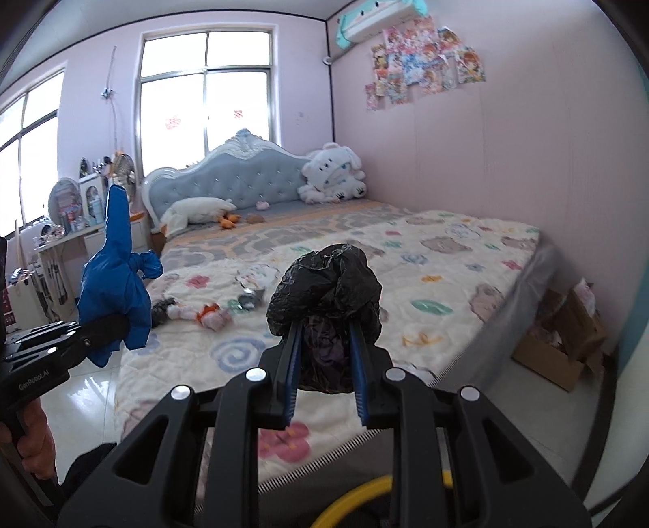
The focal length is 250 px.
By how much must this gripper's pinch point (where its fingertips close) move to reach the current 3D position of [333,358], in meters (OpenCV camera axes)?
(0.002, 0.006, -0.022)

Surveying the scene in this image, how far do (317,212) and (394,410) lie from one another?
1.897 m

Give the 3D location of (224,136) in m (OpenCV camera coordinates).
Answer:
(-1.052, -1.319, 2.186)

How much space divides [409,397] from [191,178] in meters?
2.357

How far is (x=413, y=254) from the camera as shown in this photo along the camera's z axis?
918mm

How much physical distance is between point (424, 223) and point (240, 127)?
2.091m

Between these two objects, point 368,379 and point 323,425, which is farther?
point 323,425

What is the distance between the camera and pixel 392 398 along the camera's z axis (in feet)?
0.240

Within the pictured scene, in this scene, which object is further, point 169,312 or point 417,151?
point 417,151

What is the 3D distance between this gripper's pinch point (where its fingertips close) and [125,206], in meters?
0.187

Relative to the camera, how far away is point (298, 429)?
0.299 m

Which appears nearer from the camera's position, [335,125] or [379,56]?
[379,56]

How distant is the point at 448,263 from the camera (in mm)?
822

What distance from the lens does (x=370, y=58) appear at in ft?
5.738

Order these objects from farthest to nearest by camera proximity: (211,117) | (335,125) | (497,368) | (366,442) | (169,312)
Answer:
(335,125), (211,117), (497,368), (169,312), (366,442)

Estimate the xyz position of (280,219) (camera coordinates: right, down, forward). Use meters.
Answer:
(-0.327, -0.318, 1.749)

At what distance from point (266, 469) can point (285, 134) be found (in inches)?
106.58

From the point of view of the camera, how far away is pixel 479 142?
1.251m

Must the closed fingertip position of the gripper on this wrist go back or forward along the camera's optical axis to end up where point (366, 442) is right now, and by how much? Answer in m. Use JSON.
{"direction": "forward", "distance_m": 0.161}

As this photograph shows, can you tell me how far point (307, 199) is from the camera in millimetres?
2345

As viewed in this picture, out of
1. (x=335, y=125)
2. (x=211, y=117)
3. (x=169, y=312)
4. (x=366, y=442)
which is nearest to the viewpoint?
(x=366, y=442)

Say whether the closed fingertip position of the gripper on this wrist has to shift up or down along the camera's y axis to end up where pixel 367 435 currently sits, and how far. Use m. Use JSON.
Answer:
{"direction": "down", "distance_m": 0.208}

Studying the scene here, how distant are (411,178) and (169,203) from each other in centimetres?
208.5

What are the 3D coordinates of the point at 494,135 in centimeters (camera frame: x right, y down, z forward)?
(104.6, -80.2, 113.7)

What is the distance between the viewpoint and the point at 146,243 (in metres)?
1.639

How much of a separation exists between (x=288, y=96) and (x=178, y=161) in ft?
4.384

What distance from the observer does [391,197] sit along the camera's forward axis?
213.6cm
